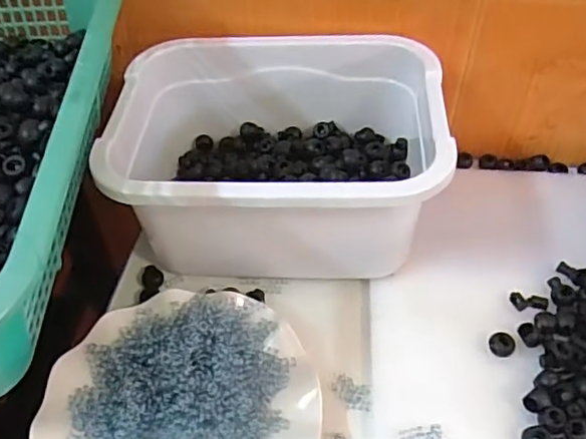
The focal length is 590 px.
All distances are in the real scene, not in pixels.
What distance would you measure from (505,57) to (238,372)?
13.66 inches

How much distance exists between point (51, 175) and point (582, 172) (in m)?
0.485

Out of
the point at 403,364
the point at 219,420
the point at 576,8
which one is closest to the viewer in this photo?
the point at 219,420

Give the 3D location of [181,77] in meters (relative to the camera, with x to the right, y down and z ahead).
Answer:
(-0.098, -0.124, 0.513)

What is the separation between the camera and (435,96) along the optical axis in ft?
1.462

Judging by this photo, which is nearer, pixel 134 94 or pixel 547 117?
pixel 134 94

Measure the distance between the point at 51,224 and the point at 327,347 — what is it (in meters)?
0.242

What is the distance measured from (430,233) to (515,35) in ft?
0.592

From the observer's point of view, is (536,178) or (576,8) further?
(536,178)

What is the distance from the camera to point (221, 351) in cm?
40.8

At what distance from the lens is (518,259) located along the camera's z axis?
0.484 meters

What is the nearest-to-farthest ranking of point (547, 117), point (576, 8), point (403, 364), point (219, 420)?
point (219, 420) → point (403, 364) → point (576, 8) → point (547, 117)

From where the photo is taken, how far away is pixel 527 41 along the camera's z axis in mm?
501

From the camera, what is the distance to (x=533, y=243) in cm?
49.7

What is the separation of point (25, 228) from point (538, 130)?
47.1 centimetres

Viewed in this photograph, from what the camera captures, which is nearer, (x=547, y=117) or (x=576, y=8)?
(x=576, y=8)

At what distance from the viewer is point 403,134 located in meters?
0.523

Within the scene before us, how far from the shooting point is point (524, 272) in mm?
475

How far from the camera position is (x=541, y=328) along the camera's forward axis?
43.5 centimetres

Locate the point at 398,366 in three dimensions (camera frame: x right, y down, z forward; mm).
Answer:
(76, 106, 424)

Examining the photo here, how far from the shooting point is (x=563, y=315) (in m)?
0.437

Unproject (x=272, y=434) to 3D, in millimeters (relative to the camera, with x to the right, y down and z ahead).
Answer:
(-14, 141, 385)

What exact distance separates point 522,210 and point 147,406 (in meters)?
0.357
